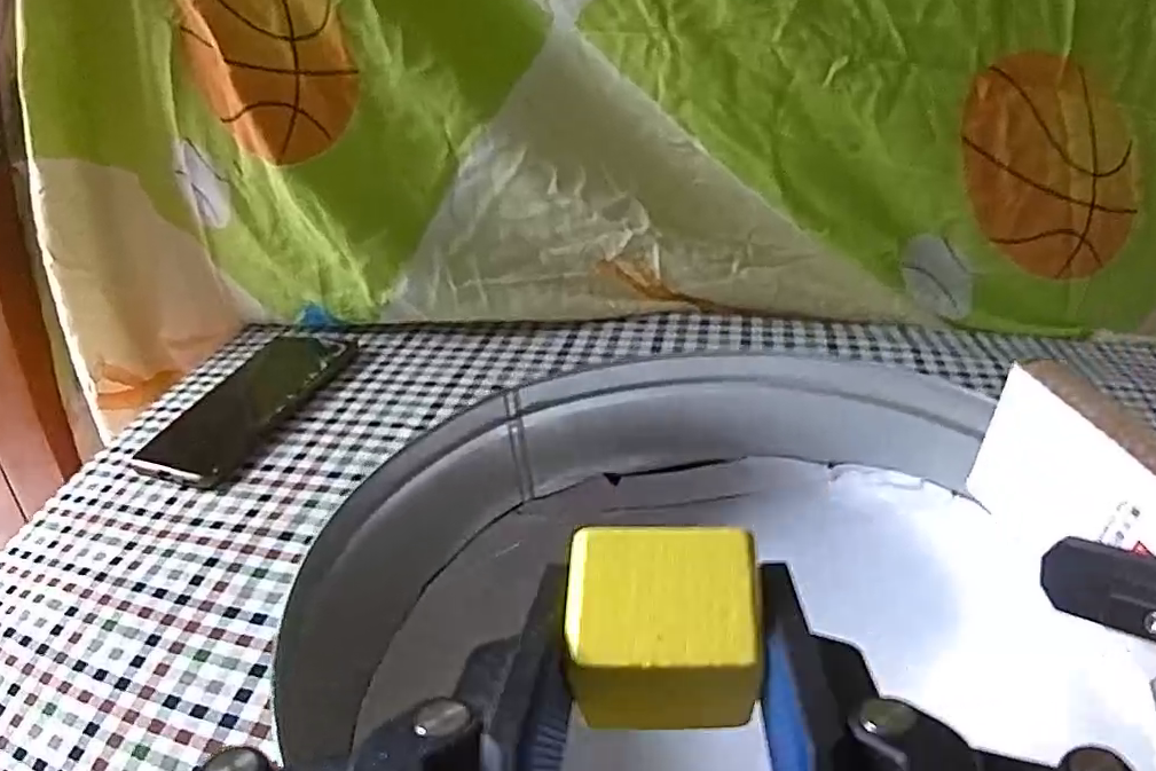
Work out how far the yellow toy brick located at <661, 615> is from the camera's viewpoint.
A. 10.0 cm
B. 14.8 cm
A
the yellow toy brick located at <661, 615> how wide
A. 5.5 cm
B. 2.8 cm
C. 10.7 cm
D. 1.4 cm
B
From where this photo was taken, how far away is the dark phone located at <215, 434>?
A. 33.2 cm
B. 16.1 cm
A
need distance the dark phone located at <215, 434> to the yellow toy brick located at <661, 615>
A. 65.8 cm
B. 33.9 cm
B
